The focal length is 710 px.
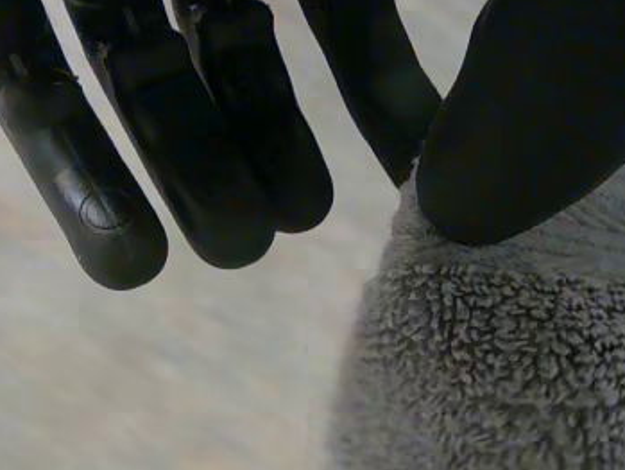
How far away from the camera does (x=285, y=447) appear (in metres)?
0.565

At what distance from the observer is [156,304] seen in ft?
1.837

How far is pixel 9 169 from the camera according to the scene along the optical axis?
55.2cm

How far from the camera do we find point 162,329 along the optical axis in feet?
1.833

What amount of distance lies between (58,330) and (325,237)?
0.225 meters

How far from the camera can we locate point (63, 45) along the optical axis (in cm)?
56.2

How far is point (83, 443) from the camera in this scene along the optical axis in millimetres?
542

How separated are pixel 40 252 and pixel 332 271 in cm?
23.3

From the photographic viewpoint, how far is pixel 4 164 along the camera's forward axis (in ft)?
1.809

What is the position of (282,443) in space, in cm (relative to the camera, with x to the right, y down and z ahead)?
(-2.5, 17.0, 56.5)

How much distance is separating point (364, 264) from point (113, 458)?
0.835ft

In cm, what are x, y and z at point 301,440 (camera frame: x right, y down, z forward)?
(-0.9, 16.8, 56.7)

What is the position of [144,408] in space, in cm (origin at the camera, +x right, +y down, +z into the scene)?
(-13.4, 13.8, 55.1)

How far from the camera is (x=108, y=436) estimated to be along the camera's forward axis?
1.790ft

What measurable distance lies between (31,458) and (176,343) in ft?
0.467

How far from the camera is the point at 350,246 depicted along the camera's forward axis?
58.7cm
